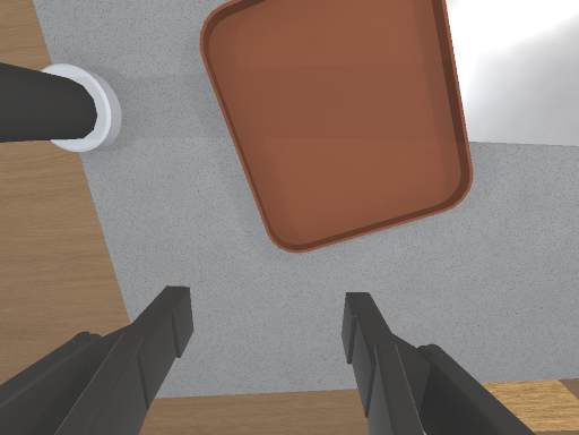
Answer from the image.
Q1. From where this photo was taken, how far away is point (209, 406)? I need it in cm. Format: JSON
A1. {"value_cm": 154.7}

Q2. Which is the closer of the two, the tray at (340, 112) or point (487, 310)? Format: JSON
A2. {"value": "tray at (340, 112)"}

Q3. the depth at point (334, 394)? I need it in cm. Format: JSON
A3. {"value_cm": 148.8}

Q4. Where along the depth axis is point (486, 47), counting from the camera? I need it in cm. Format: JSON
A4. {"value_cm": 29.0}

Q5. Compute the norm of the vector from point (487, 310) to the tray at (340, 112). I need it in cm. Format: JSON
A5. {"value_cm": 32.1}

